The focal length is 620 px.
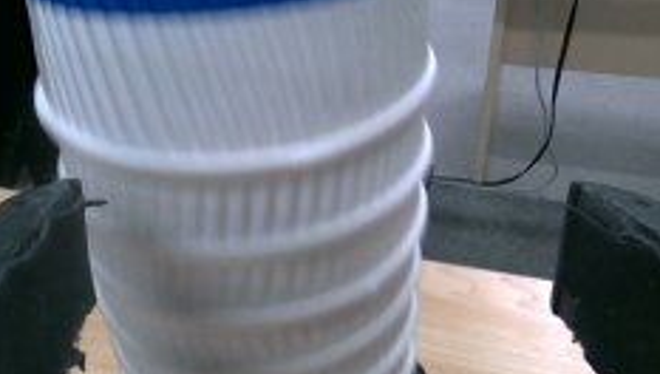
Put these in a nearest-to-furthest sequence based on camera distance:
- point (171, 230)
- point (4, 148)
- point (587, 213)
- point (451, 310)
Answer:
point (587, 213)
point (171, 230)
point (451, 310)
point (4, 148)

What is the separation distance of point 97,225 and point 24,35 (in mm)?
1286

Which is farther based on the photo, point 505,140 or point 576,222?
point 505,140

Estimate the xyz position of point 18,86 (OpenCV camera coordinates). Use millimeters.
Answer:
(-673, -218, 1270)

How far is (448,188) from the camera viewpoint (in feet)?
5.30

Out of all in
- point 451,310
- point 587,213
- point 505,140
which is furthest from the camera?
point 505,140

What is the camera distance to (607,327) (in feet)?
0.29

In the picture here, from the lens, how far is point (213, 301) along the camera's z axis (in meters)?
0.12

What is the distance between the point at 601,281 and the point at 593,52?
140.6 cm

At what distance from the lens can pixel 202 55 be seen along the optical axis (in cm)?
9.6

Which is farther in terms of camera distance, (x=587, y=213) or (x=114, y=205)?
(x=114, y=205)

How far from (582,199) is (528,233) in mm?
1429

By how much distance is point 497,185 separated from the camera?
1.62 metres

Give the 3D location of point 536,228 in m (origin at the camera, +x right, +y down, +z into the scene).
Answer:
(0.472, 0.094, 1.468)

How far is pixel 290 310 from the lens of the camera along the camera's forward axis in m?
0.12

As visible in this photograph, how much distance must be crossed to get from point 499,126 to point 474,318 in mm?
1552

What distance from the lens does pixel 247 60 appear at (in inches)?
3.83

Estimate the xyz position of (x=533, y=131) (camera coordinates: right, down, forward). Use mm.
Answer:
(581, -160, 1827)

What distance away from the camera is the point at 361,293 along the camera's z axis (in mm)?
126

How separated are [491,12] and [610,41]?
134.6cm

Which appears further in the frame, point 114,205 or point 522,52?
point 522,52

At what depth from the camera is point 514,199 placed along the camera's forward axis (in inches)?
61.67

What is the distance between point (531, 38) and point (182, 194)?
4.560 feet
